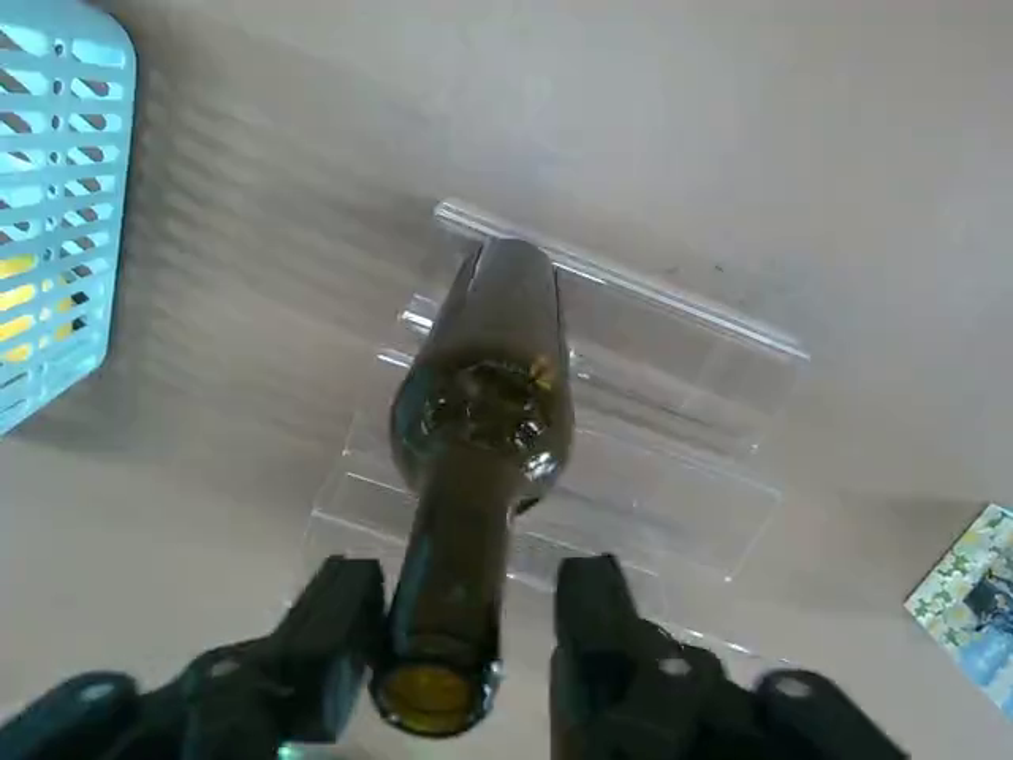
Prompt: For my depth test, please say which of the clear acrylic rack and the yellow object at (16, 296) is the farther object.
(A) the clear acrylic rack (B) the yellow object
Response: (A)

